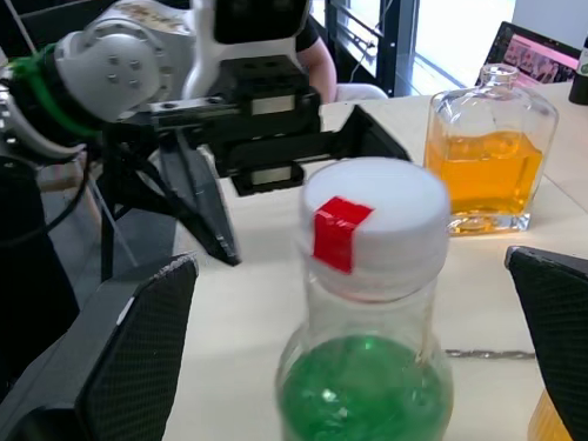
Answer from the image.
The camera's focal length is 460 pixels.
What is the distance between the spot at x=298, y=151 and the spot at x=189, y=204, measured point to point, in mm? 86 mm
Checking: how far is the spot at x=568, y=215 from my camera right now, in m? Approximately 0.432 m.
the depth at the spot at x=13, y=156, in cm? It's roughly 31.0 cm from the lens.
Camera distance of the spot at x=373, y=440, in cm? I'd say 13.4 cm.
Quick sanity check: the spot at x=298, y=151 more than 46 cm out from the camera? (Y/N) N
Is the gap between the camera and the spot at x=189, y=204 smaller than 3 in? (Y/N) N
